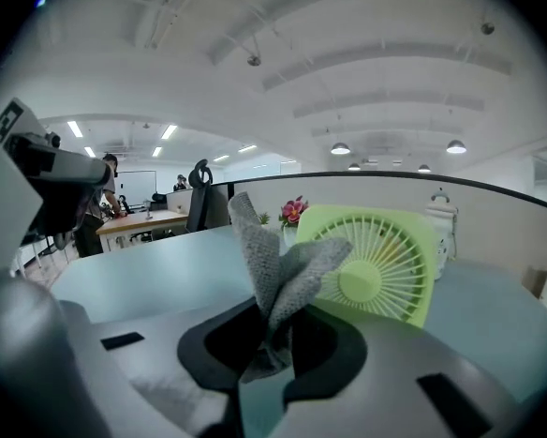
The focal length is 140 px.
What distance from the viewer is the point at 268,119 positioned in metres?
3.167

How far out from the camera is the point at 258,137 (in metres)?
3.127

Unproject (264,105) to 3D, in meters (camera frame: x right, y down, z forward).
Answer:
(-0.228, -2.803, 2.957)

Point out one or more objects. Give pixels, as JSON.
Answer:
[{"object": "cloth", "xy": [282, 260]}]

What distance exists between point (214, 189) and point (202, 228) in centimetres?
29.5

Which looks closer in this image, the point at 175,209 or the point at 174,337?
the point at 174,337

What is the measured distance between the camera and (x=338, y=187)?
471 millimetres

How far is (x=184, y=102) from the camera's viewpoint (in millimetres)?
1722

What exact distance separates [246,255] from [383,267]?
0.111 metres

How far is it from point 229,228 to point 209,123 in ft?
8.214

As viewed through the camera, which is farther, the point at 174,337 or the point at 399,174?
the point at 399,174

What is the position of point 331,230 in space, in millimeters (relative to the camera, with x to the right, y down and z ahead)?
(54, 10, 126)

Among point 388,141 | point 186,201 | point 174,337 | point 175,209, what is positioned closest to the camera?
point 174,337

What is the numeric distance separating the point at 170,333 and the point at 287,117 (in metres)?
4.713

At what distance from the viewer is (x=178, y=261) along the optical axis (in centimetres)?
33.2

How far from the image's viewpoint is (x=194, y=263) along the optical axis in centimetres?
32.8

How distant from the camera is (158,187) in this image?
4439 mm

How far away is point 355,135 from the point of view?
4143 mm
